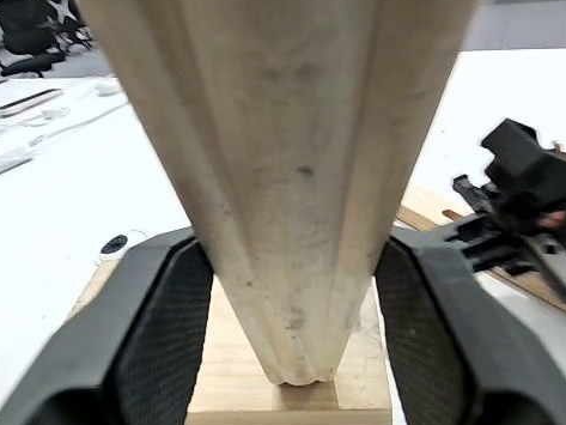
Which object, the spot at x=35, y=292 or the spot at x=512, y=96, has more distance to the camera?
spot at x=512, y=96

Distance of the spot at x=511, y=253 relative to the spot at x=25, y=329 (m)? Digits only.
0.374

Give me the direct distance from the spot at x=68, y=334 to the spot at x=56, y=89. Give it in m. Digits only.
1.100

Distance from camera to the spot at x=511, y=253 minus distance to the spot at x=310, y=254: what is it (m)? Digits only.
0.142

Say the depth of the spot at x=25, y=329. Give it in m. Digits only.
0.310

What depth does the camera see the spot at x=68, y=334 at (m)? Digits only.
0.058

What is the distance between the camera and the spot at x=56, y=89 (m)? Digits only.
0.948

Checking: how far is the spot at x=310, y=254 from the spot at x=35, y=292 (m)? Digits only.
0.365

